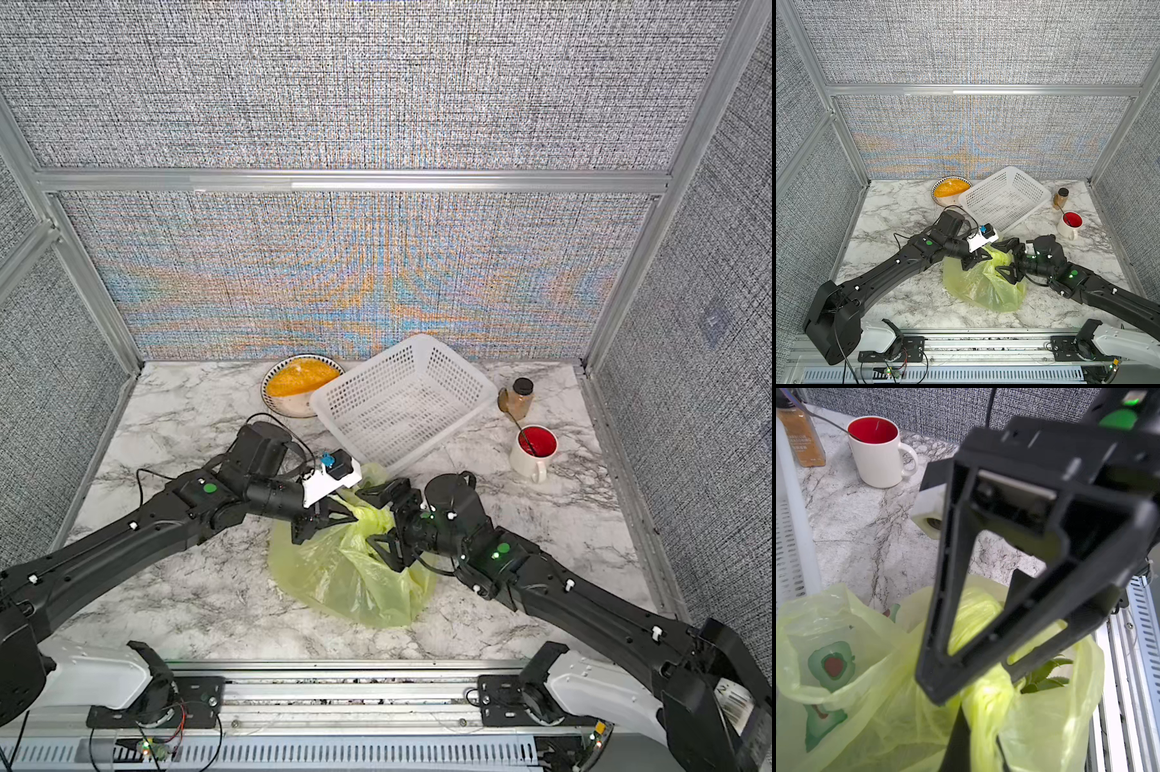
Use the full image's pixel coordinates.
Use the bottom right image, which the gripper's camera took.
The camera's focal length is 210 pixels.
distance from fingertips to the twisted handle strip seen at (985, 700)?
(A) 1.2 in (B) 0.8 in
(B)
